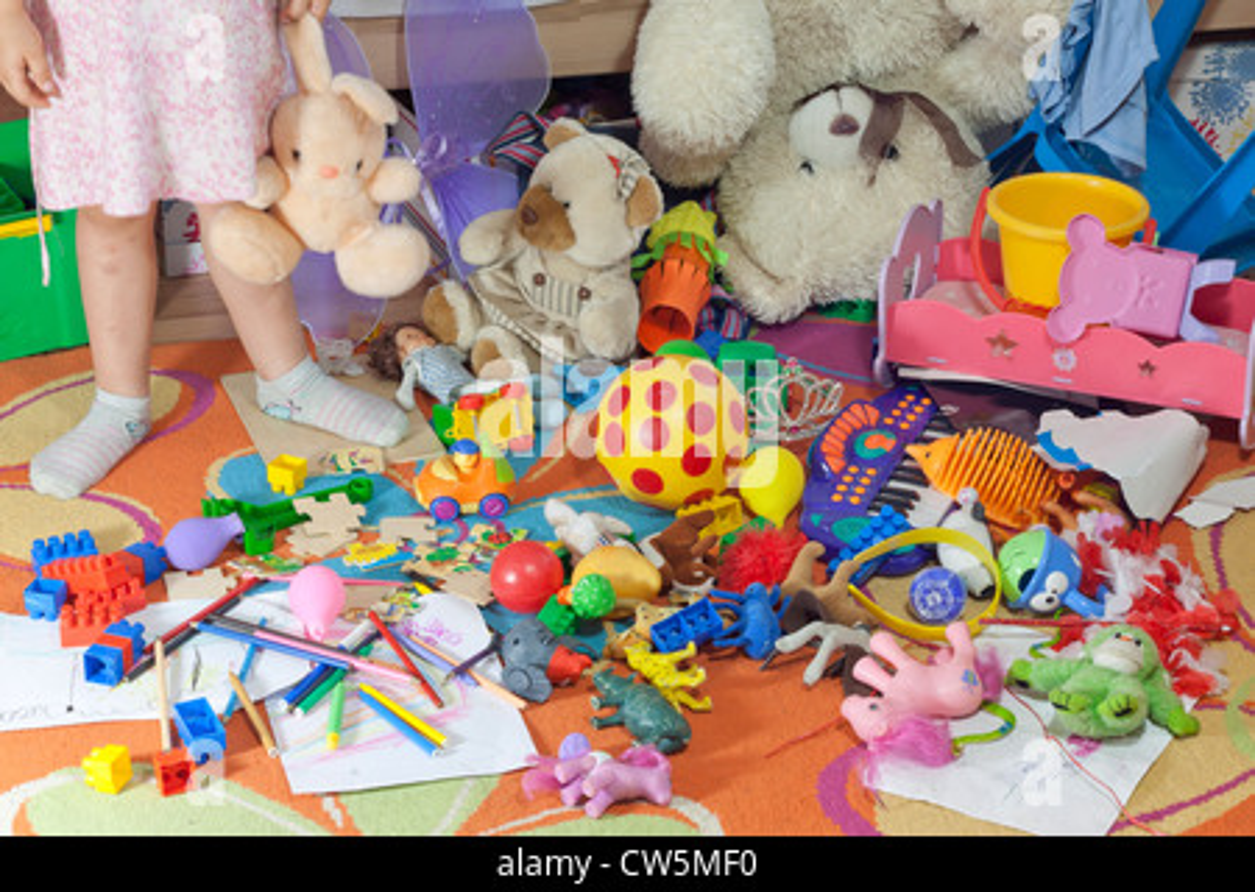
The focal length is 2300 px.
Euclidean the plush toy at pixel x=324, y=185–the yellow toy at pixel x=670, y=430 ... 0.4 meters
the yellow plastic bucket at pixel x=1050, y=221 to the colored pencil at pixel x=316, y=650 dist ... 0.9 meters
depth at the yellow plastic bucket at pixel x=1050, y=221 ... 2.4 meters
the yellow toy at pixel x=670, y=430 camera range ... 2.2 meters
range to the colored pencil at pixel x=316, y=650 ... 2.0 meters
